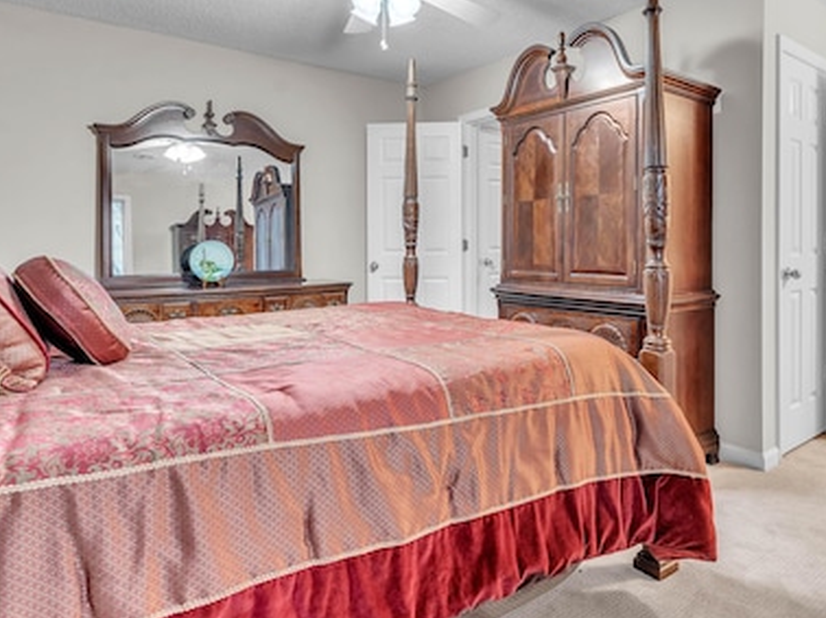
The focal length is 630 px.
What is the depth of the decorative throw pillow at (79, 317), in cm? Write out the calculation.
Opposite edges: (30, 258), (115, 363)
True span ≈ 36.0 cm
Span in pixels = √((115 − 30)² + (363 − 258)²) = 135 px
Depth = focal length × true span ÷ span in pixels = 630 × 36.0 ÷ 135 = 168.0 cm
